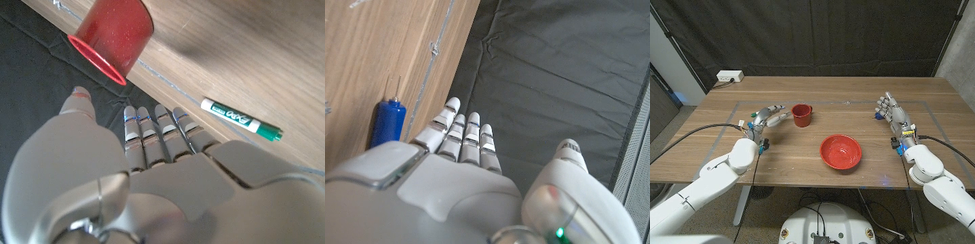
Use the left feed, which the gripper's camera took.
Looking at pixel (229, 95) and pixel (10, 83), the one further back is pixel (10, 83).
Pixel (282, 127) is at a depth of 236 mm.
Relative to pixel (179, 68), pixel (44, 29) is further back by 342 mm.
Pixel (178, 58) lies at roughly 238 mm from the camera.
